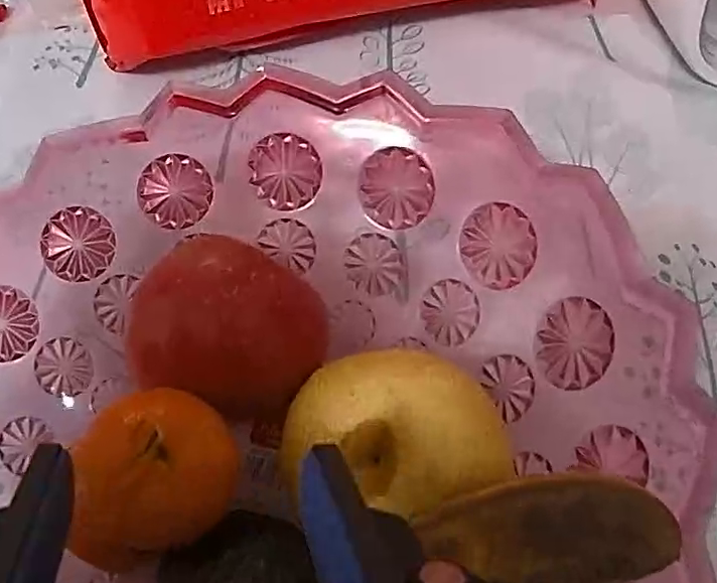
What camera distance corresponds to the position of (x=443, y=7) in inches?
13.50

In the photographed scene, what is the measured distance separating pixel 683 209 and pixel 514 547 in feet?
0.70

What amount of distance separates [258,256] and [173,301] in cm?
2.9

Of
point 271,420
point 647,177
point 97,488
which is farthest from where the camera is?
point 647,177

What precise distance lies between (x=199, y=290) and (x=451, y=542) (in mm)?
101

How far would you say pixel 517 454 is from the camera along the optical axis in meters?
0.20

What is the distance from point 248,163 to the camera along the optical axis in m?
0.23

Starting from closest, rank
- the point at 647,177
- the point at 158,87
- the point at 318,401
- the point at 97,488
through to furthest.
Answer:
the point at 97,488, the point at 318,401, the point at 647,177, the point at 158,87

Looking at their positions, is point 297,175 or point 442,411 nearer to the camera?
point 442,411

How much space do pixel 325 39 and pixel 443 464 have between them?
0.26m

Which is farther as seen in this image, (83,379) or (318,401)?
(83,379)

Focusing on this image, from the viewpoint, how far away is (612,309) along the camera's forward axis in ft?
0.61

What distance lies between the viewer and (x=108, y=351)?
0.729 feet

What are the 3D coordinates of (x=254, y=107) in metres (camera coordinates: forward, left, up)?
(0.221, 0.037, 0.069)

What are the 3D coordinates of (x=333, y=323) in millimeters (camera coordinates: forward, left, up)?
(236, 9, -12)

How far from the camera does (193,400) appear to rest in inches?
6.29

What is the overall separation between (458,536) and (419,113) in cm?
14.4

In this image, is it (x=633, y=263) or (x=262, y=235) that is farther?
(x=262, y=235)

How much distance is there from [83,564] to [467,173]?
19.4cm

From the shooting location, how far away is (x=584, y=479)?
0.443 feet

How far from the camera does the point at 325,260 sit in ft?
0.78

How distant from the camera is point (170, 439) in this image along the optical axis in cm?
14.6

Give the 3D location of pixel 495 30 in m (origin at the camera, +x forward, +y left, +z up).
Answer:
(0.332, -0.088, 0.148)
